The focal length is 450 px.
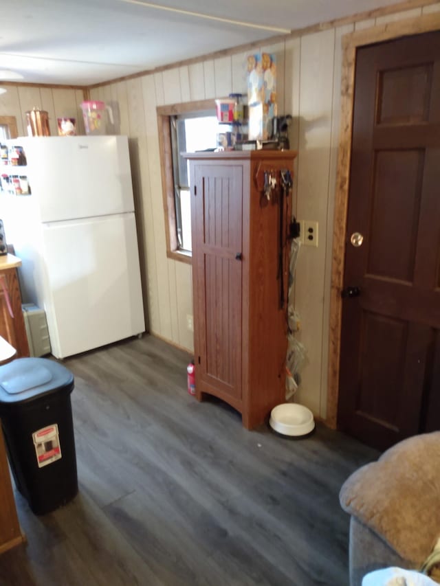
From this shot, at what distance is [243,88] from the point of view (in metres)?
2.66

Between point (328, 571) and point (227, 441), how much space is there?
0.92m

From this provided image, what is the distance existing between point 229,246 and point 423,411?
129cm

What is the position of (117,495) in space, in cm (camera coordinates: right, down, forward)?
(-50, 99, 218)

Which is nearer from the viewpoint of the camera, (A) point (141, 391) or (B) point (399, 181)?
(B) point (399, 181)

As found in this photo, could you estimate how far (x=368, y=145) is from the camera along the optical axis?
2109 millimetres

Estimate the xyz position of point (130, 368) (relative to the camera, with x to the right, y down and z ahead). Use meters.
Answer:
(-0.69, 0.58, 3.45)

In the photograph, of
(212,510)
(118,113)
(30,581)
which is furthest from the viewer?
(118,113)

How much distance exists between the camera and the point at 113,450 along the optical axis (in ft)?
8.25

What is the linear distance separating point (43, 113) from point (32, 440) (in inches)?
95.0

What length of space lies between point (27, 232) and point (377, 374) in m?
2.73

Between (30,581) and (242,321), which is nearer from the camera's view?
(30,581)

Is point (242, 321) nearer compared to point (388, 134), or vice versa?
point (388, 134)

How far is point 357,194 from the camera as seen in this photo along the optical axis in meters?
2.20

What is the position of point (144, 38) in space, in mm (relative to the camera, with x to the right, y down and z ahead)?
(-396, -1343, 2355)

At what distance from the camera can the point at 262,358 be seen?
8.43 feet

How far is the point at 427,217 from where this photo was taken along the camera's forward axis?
1.97 metres

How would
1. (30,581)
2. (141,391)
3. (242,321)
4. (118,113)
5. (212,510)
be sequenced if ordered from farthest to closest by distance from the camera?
(118,113) > (141,391) > (242,321) > (212,510) > (30,581)

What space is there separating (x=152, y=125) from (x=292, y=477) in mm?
2630

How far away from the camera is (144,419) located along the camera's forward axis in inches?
110

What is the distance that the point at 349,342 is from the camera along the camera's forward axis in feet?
7.95

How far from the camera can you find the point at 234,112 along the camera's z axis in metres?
2.55

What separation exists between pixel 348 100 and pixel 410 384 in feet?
4.62
